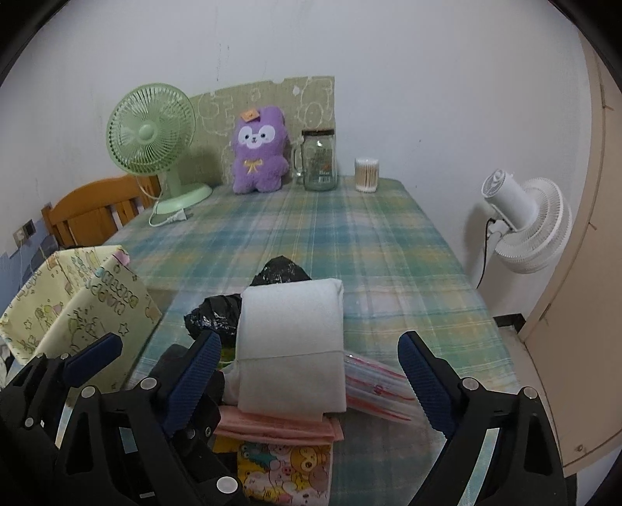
The photo places the point at (304, 423) at a depth of 0.119 m.
The point at (307, 315) lies at a distance from the point at (304, 423) of about 0.067 m.
The point at (327, 352) sits 0.131 m from the camera.
Ranking the point at (226, 327) and the point at (283, 371) by depth, the farther comes out as the point at (226, 327).
The distance between the lens and the point at (307, 315) is 0.143 m.
Between the point at (217, 305) and the point at (286, 94), the one that lies farther from the camera is the point at (286, 94).
